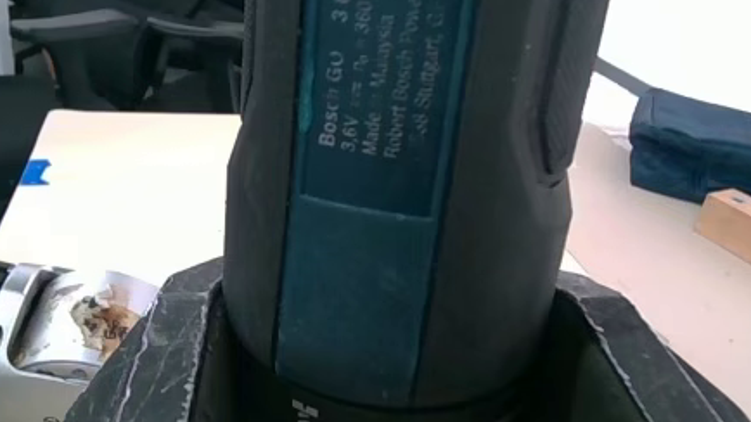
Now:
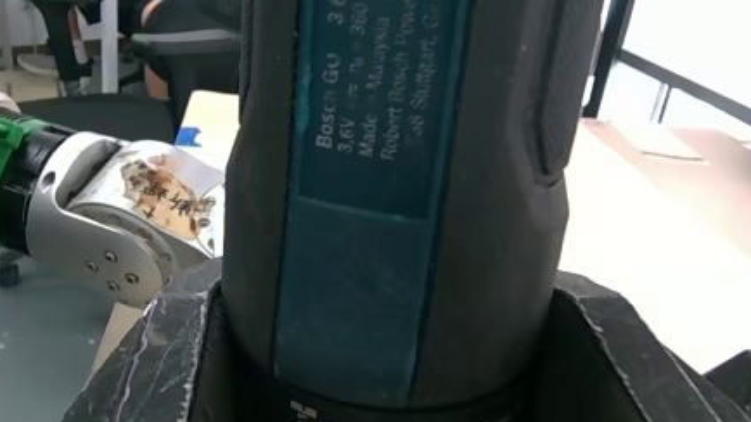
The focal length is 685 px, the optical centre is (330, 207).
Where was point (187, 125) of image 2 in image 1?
[37, 156]
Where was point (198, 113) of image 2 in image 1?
[52, 140]
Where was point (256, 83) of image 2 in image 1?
on the gripper
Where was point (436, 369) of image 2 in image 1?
on the gripper
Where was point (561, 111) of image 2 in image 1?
on the gripper
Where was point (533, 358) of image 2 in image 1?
on the gripper
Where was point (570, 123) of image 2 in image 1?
on the gripper
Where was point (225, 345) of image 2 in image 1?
on the gripper
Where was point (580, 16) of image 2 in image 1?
on the gripper
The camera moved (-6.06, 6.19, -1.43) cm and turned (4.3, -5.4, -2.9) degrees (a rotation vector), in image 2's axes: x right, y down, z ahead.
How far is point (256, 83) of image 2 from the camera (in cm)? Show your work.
In image 1: it moves with the camera, so can't triangulate
Depth ~ 6.6 cm
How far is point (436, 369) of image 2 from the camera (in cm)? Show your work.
In image 1: it moves with the camera, so can't triangulate
Depth ~ 6.9 cm
